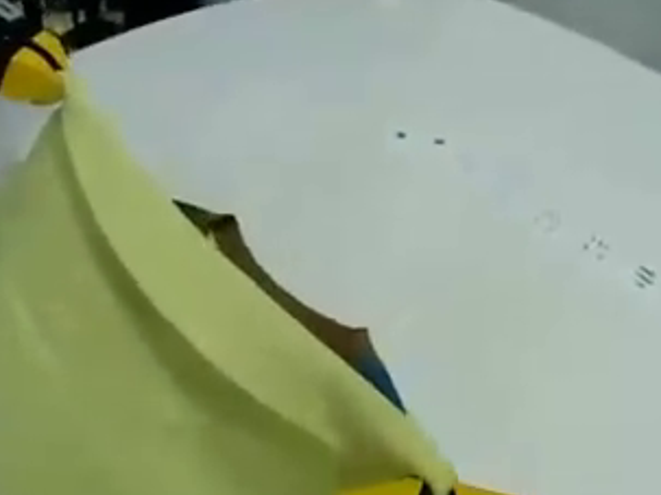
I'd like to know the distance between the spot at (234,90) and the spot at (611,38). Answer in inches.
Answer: The distance is about 90.3 inches.
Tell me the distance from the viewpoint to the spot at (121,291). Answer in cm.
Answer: 21.0 centimetres from the camera.
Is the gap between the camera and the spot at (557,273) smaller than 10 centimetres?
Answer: no
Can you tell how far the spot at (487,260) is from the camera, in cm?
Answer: Estimated at 28.2 centimetres.
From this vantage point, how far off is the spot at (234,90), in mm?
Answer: 434 millimetres.
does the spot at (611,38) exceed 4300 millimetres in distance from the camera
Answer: no
